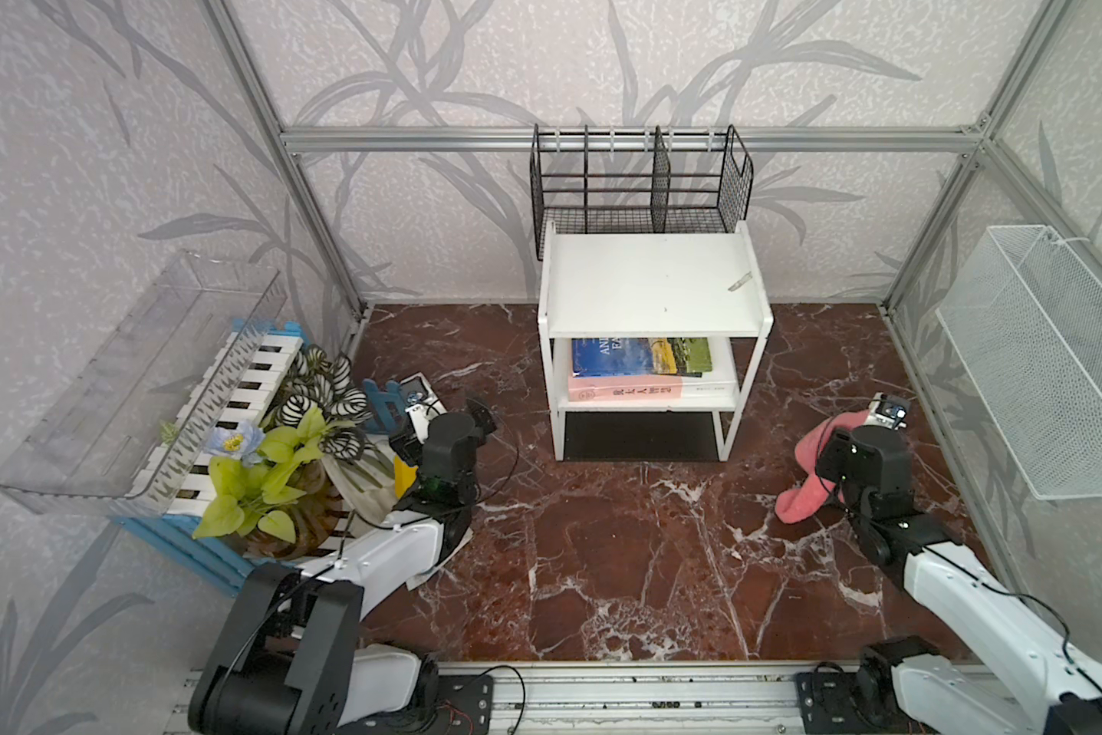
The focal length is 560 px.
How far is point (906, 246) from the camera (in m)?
1.173
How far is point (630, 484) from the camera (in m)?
0.964
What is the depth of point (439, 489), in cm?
68.9
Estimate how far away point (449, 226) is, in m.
1.127
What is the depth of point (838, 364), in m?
1.137
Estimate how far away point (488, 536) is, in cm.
90.7
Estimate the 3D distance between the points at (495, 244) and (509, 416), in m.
0.360
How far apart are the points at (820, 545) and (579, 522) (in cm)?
38.6
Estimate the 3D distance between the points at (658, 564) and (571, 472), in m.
0.210
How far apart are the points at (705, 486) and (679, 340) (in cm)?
26.8
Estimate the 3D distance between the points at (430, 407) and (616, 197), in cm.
56.4
